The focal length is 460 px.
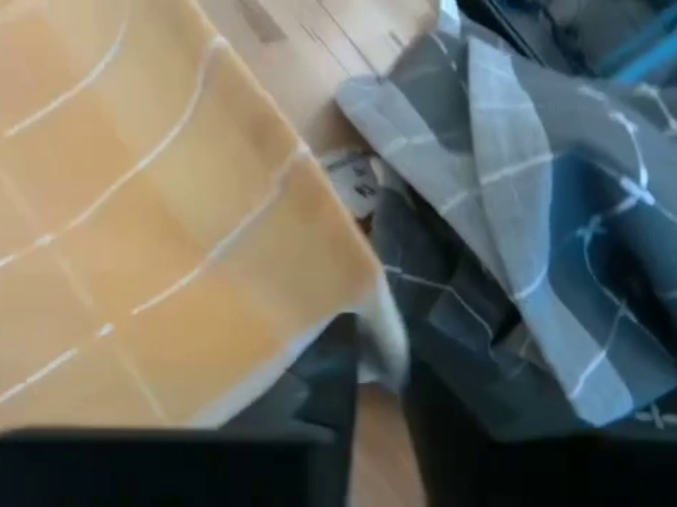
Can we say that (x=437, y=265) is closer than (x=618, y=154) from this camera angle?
No

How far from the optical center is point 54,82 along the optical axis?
15.3 centimetres

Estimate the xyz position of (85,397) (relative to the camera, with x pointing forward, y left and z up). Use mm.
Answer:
(121, 67, -38)

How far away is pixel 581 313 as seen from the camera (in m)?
0.145

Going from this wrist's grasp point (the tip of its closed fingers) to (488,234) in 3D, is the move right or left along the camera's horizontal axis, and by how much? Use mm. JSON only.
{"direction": "right", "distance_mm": 35}

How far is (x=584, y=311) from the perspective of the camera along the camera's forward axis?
5.73 inches

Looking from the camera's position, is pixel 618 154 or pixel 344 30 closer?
pixel 618 154

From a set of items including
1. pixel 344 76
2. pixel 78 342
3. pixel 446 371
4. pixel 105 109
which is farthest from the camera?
pixel 344 76

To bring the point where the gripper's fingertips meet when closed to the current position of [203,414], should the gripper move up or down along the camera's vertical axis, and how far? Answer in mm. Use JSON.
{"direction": "down", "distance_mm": 29}

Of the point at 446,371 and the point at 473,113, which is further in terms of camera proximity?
the point at 473,113

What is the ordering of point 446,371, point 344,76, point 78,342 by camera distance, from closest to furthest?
point 446,371 < point 78,342 < point 344,76

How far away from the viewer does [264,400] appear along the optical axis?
0.063 m

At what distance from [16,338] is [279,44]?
0.579ft

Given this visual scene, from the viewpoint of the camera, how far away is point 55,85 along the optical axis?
0.153m

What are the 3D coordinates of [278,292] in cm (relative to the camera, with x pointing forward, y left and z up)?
(15.2, 2.0, -1.3)

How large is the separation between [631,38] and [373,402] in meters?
3.429

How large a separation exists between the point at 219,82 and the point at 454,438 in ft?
0.466

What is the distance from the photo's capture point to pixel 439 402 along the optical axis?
3.21 inches

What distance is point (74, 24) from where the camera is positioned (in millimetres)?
164

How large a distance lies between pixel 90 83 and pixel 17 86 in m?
0.022

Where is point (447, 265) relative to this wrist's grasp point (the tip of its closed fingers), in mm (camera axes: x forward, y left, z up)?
(61, -30, 14)

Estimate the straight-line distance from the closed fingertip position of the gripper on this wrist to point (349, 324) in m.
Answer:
0.020

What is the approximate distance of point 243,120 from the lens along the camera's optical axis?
161 millimetres

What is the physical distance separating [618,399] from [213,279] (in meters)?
0.137

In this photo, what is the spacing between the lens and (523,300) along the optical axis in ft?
0.446

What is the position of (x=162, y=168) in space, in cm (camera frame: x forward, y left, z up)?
(15.9, 6.1, 3.0)

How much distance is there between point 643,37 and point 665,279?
335.7 centimetres
